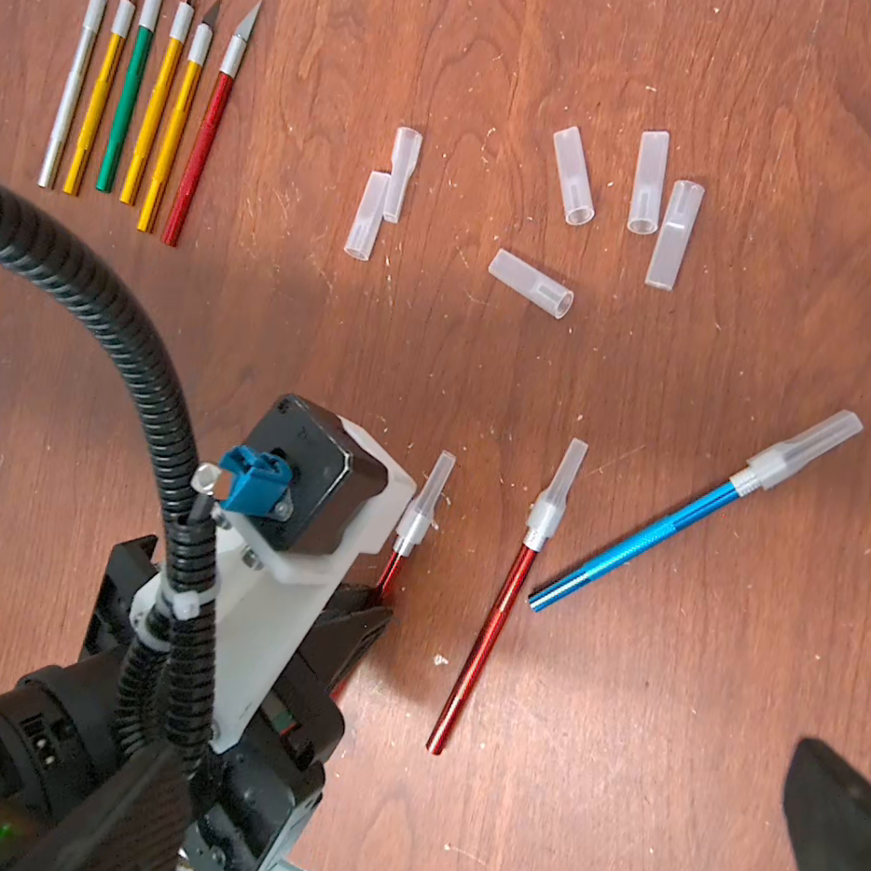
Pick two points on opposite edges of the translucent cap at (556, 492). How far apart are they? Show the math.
Real size: about 4.8 cm
Edges: (529, 548), (583, 441)
Size in the image = sqrt((583 - 529)^2 + (548 - 441)^2) = 120 px
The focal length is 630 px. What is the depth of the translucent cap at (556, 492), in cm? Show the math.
Depth = focal length * real size / size in the image = 630 * 4.8 / 120 = 25.2 cm
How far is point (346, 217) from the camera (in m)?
0.318
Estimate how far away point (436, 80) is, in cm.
31.0
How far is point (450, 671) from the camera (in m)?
0.278
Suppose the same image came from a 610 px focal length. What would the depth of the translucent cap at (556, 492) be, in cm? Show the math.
Depth = focal length * real size / size in the image = 610 * 4.8 / 120 = 24.4 cm
